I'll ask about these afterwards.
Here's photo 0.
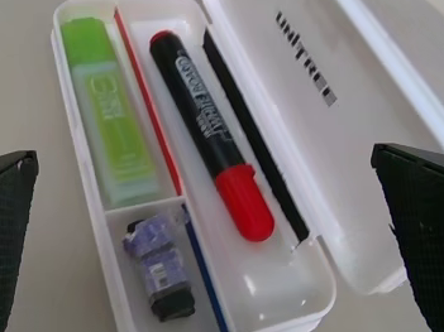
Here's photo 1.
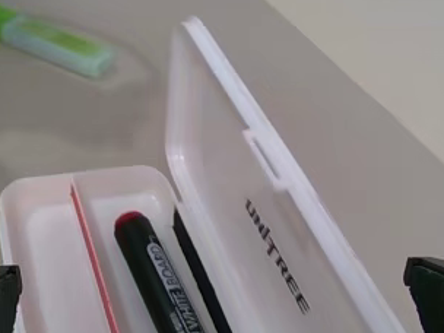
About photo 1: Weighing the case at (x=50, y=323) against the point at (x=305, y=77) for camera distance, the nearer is the case at (x=50, y=323).
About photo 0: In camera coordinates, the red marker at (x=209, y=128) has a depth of 0.25 meters.
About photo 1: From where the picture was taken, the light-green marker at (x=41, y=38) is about 0.40 meters away.
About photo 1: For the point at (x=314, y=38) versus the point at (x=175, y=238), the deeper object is the point at (x=314, y=38).
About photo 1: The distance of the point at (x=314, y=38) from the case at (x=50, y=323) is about 0.33 meters.
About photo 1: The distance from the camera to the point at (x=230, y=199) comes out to 0.25 meters.
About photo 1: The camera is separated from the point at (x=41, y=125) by 0.35 meters.
